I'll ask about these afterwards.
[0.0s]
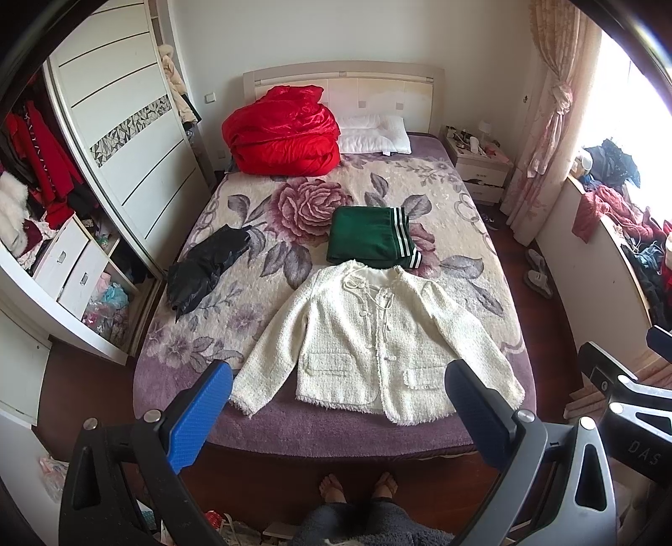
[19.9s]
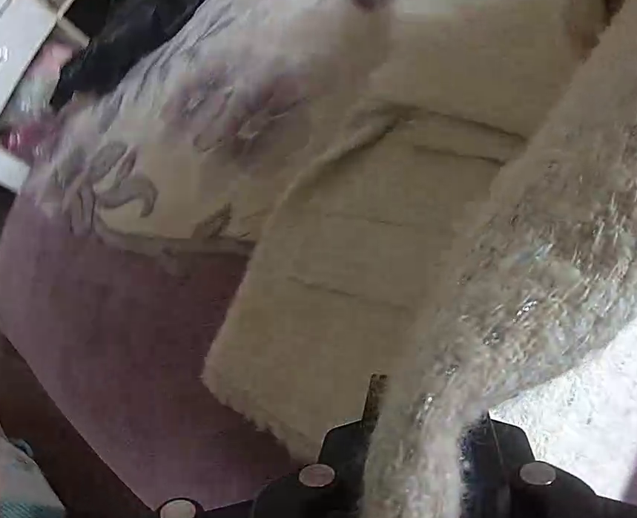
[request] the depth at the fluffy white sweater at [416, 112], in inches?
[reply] 11.9 inches
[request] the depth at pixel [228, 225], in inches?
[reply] 14.9 inches
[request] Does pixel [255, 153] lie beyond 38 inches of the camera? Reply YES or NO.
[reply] NO
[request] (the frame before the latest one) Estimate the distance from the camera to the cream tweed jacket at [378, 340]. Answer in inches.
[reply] 26.0 inches
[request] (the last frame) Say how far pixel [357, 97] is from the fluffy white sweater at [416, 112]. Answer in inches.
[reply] 3.0 inches
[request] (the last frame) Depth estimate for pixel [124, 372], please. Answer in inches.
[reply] 15.1 inches
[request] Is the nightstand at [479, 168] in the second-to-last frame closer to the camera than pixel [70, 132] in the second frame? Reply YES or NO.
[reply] NO
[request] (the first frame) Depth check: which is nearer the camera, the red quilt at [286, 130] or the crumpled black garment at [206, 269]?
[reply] the crumpled black garment
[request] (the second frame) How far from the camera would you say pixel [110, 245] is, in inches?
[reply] 18.4 inches
